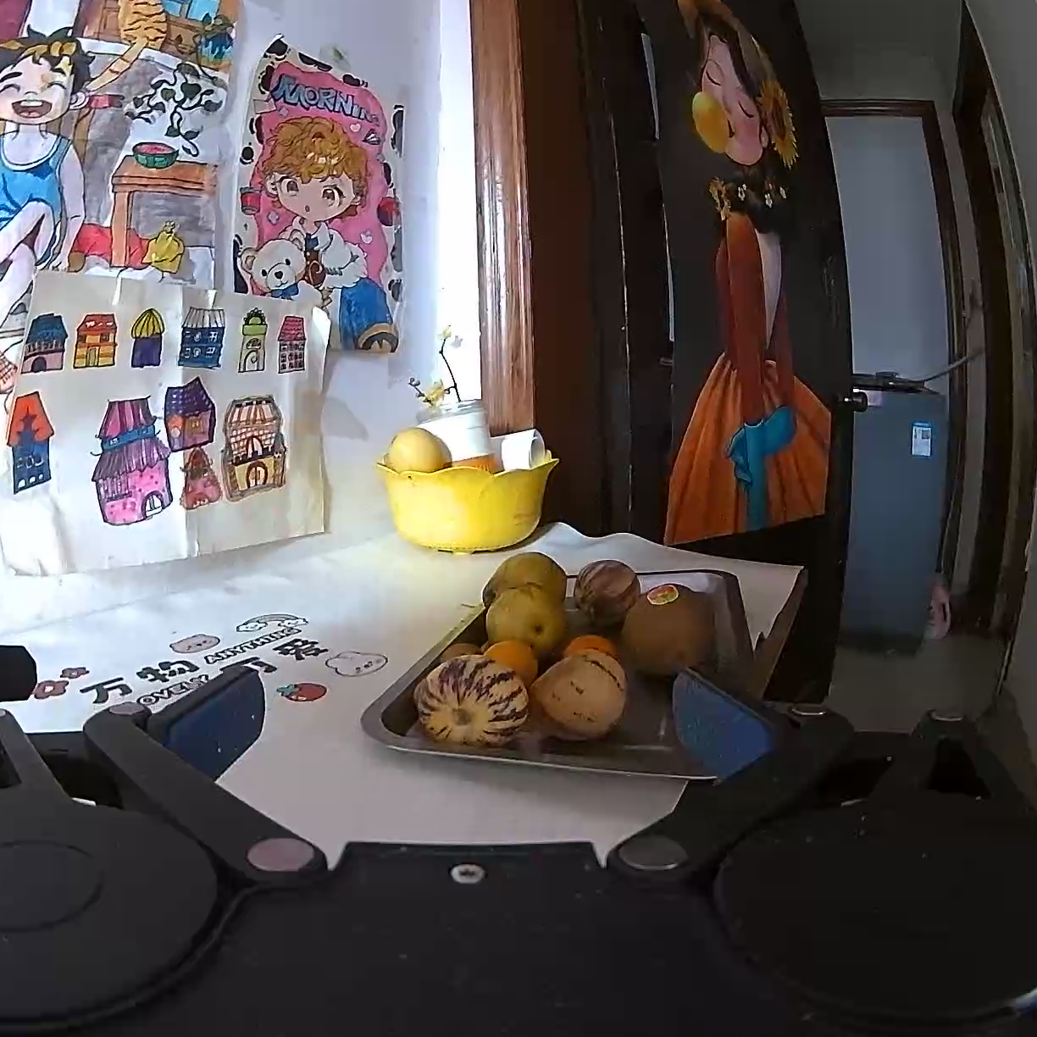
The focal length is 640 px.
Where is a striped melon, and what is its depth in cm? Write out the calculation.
Pixel: (472, 701)
Edge pixels: (414, 700), (527, 700)
Size in pixels = 527 - 414 = 113 px
True size ≈ 5.4 cm
Depth = focal length · true size / size in pixels = 640 · 5.4 / 113 = 30.6 cm
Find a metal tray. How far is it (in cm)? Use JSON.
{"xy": [737, 606], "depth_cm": 42.0}
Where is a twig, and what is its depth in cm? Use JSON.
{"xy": [452, 363], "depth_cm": 82.6}
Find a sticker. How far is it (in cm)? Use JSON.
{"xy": [663, 596], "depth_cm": 36.3}
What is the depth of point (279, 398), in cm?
64.2
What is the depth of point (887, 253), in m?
1.860
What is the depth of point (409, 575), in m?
0.623
